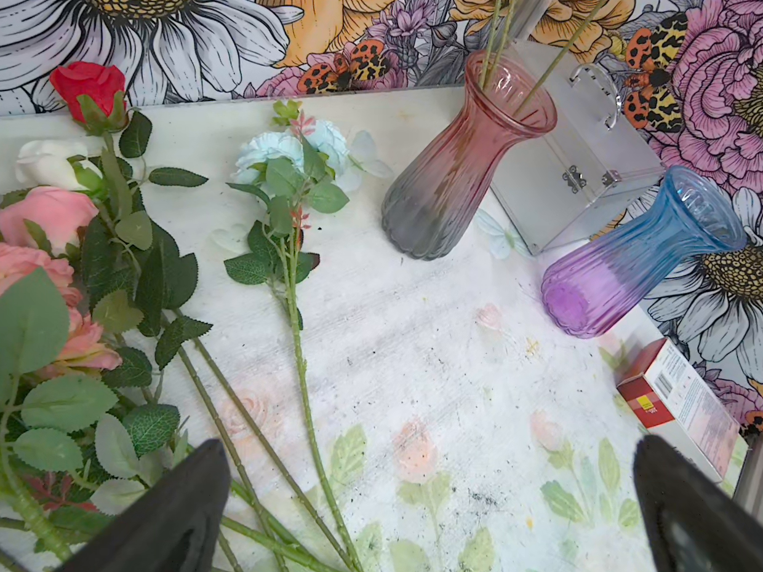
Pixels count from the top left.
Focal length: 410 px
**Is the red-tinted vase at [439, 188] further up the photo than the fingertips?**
Yes.

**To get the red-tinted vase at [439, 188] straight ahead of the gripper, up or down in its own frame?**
Shift down.

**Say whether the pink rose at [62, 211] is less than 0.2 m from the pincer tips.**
No

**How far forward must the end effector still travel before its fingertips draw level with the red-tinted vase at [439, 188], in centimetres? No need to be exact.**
Roughly 34 cm ahead of the tips.

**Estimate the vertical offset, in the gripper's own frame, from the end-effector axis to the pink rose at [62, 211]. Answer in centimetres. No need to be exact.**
Go 4 cm down.

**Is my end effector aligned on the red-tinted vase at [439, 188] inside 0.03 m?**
No

